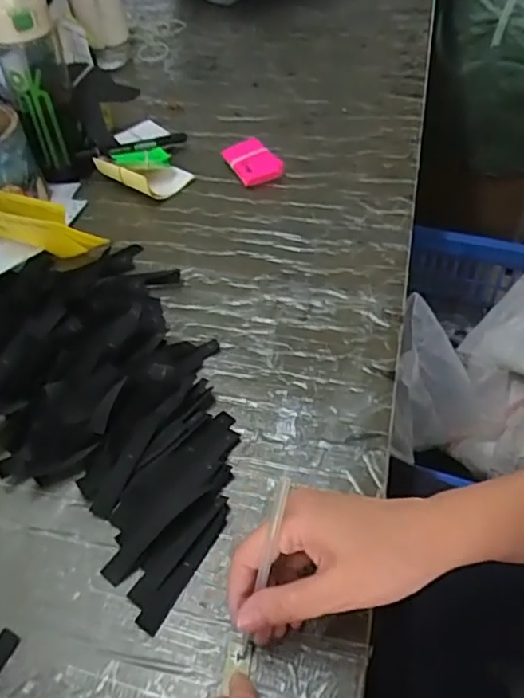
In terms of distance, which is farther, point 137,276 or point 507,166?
point 507,166

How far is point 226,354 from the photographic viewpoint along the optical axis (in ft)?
1.691

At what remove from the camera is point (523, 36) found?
1308mm

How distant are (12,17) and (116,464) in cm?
44.5

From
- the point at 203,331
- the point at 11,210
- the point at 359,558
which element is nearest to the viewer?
the point at 359,558

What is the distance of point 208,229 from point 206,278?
0.080 metres

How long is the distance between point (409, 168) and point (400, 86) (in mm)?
192

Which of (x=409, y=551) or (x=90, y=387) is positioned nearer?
(x=409, y=551)

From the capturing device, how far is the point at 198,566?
0.396m

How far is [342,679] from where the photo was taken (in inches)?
13.82

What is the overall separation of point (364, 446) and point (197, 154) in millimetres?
429

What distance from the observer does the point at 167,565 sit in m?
0.398

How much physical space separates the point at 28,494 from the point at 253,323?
237mm

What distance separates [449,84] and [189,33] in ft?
2.375

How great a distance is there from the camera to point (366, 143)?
2.383 ft

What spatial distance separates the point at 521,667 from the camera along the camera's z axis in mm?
391

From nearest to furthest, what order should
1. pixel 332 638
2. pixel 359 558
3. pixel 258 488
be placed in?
pixel 359 558 < pixel 332 638 < pixel 258 488

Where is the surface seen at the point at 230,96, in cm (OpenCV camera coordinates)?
(-4.4, -34.4, 79.8)

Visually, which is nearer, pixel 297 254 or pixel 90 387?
pixel 90 387

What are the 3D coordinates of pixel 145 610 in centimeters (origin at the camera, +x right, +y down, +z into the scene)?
(-7.6, 16.9, 38.0)

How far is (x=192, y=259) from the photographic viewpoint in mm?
604

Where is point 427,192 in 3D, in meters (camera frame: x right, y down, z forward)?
(0.447, -0.428, 1.642)

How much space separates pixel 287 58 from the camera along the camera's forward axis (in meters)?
0.888
